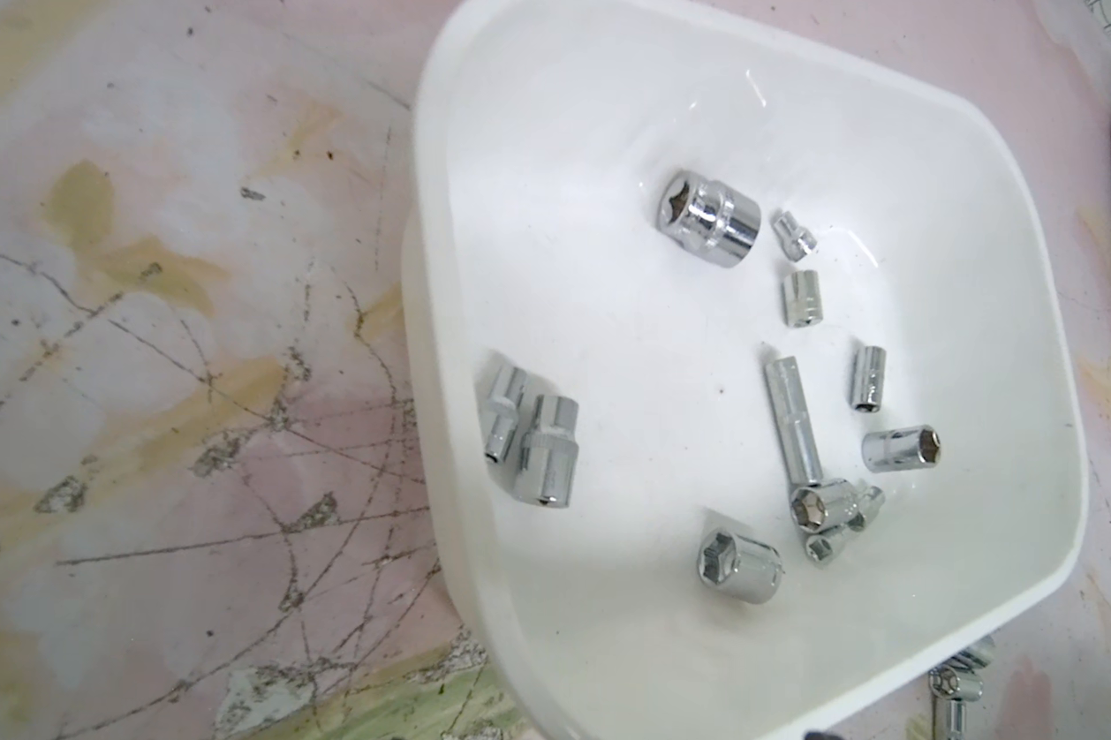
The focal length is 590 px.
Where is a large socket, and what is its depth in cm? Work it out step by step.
Pixel: (707, 221)
Edge pixels: (664, 194), (754, 244)
Span in pixels = √((754 − 664)² + (244 − 194)²) = 103 px
Real span ≈ 3.6 cm
Depth = focal length × real span ÷ span in pixels = 590 × 3.6 ÷ 103 = 20.6 cm
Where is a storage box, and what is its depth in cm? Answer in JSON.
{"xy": [594, 149], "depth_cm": 18.7}
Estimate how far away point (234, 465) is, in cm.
14.2
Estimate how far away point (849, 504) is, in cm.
24.0
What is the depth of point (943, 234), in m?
0.245
